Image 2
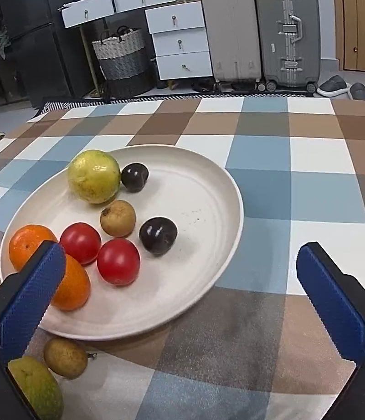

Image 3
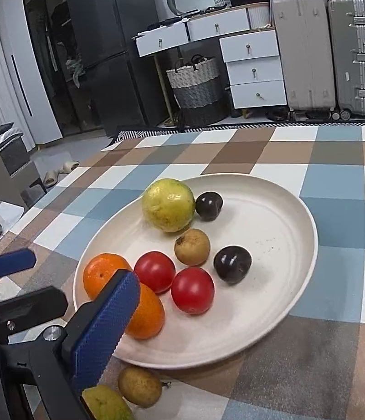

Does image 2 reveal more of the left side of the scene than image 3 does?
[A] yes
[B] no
[B]
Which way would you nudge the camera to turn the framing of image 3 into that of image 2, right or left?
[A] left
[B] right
[B]
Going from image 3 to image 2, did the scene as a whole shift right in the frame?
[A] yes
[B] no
[B]
